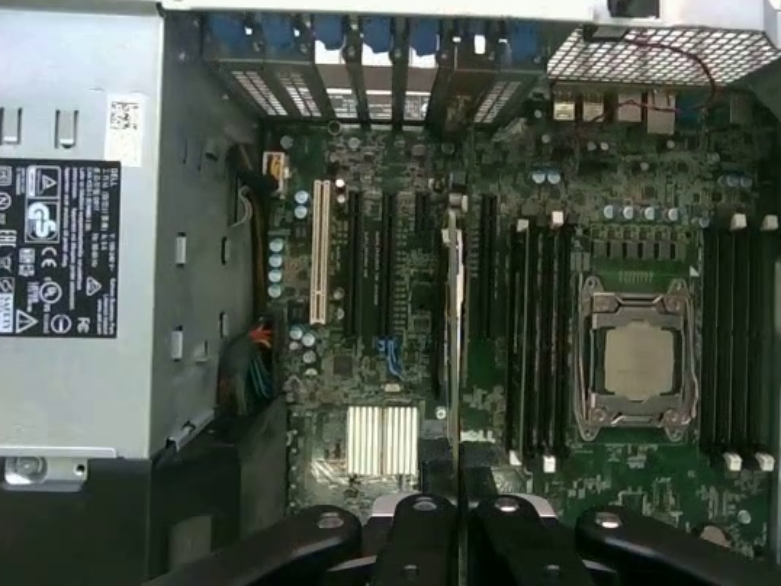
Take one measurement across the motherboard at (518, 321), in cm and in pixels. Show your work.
True size ≈ 30.3 cm
Opposite edges: (274, 318), (760, 324)
Apparent size = √((760 − 274)² + (324 − 318)²) = 486 px
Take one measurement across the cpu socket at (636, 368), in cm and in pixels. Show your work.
True size ≈ 8.3 cm
Opposite edges: (634, 427), (639, 293)
Apparent size = √((639 − 634)² + (427 − 293)²) = 134 px
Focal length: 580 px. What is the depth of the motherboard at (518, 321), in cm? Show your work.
Depth = focal length × true size ÷ apparent size = 580 × 30.3 ÷ 486 = 36.2 cm
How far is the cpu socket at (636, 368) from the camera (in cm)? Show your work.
Depth = focal length × true size ÷ apparent size = 580 × 8.3 ÷ 134 = 35.9 cm
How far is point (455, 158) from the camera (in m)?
0.360
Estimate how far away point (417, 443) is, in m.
0.350
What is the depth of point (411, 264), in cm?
35.7
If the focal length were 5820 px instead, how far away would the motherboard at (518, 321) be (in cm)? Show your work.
Depth = focal length × true size ÷ apparent size = 5820 × 30.3 ÷ 486 = 362.9 cm
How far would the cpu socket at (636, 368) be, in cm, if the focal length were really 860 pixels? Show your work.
Depth = focal length × true size ÷ apparent size = 860 × 8.3 ÷ 134 = 53.3 cm
